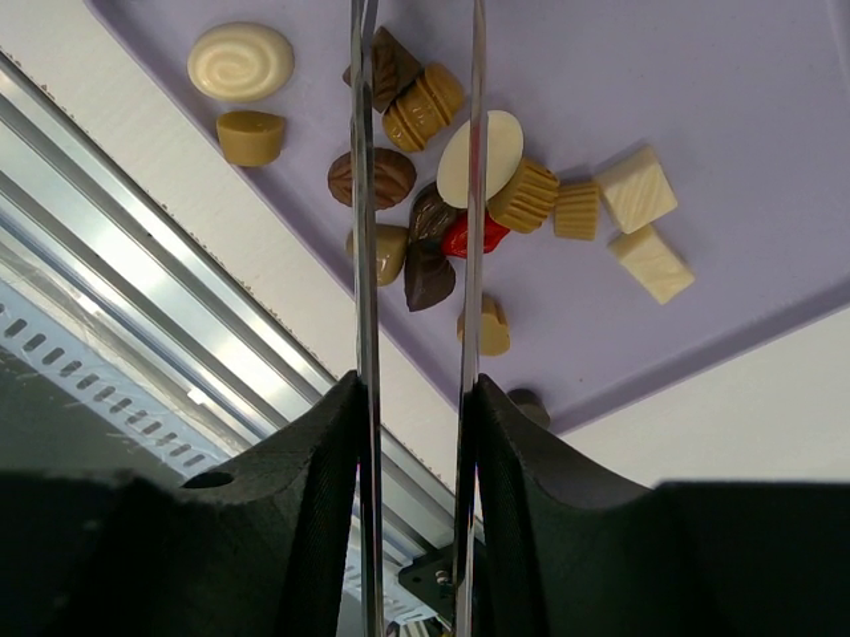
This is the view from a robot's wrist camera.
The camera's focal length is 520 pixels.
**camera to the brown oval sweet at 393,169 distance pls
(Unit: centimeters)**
20.5 cm

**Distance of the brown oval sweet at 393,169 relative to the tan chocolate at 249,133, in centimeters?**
5.5 cm

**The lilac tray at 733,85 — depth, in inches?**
7.8 in

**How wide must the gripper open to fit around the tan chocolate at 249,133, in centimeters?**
2.3 cm

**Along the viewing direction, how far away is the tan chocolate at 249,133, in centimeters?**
19.0 cm

